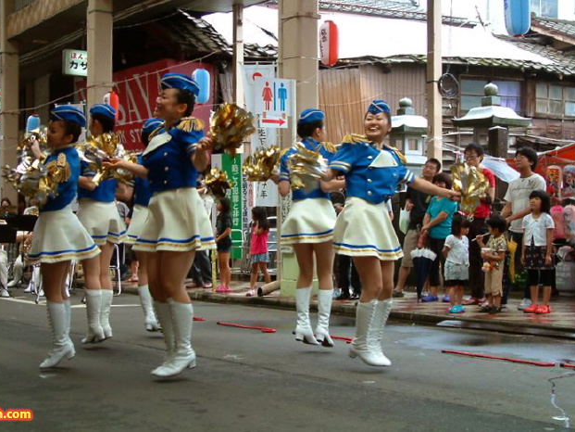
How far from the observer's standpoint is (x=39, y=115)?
113ft

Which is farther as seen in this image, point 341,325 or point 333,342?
point 341,325

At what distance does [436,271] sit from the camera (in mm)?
13570

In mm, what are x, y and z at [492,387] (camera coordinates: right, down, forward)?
(1513, 1270, 6589)

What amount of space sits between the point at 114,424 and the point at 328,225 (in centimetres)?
403

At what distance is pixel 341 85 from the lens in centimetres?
2520

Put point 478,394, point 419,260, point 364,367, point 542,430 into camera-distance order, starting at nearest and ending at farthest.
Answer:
point 542,430 < point 478,394 < point 364,367 < point 419,260

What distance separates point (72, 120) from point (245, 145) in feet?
46.5

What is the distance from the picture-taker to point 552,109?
27.6 m

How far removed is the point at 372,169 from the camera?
24.6 ft

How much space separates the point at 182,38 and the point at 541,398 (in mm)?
19721

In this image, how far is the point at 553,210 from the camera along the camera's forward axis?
13919 mm

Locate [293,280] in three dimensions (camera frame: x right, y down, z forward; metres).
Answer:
(0.09, 1.05, 14.45)

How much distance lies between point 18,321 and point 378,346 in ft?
17.8

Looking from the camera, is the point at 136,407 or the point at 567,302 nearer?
the point at 136,407

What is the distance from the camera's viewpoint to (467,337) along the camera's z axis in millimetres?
9803

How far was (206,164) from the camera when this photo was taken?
22.0ft

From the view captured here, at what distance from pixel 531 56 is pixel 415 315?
18136 millimetres

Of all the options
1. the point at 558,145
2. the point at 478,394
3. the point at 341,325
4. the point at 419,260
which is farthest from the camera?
the point at 558,145

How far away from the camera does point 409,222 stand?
1380cm

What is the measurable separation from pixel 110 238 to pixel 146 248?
2242 mm

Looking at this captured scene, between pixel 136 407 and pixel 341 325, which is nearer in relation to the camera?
pixel 136 407

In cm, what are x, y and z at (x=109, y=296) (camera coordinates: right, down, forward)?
(-180, 81, 898)
